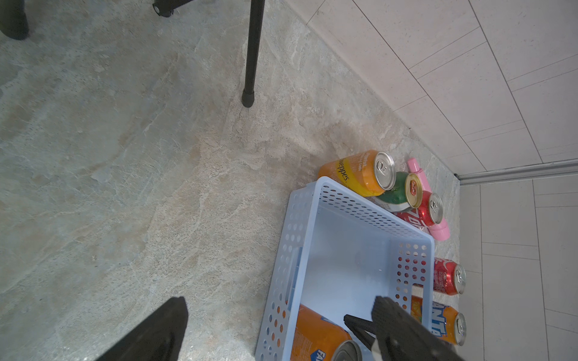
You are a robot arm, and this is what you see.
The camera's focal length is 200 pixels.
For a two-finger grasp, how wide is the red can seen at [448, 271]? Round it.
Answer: 7 centimetres
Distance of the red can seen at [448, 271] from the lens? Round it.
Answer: 39 centimetres
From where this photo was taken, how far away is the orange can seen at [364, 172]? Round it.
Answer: 28 centimetres
